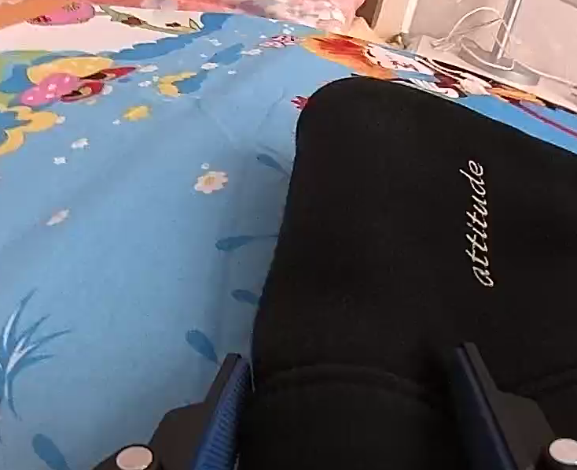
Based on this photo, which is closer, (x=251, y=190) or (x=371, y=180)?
(x=371, y=180)

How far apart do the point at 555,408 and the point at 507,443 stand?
0.059 m

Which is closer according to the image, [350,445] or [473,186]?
[350,445]

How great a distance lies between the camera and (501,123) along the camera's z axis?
220 millimetres

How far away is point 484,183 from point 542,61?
84.3 centimetres

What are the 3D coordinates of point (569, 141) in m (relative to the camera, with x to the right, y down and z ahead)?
(0.273, -0.095, 0.414)

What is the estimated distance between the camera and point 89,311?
0.165 meters

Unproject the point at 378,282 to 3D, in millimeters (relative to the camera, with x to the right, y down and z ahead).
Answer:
(26, 14, 140)

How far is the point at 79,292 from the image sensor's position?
172mm

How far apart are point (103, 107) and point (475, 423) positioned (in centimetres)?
30.4

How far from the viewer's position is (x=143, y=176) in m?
0.242

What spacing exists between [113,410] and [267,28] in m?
0.493

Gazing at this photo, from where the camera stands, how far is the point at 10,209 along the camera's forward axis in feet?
0.680

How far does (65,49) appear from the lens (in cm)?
40.6

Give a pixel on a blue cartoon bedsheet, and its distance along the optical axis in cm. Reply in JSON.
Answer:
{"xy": [1, 240], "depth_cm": 18.8}

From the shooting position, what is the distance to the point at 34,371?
14.0 centimetres

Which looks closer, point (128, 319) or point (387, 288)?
point (387, 288)

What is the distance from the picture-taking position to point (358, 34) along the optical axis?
696 millimetres
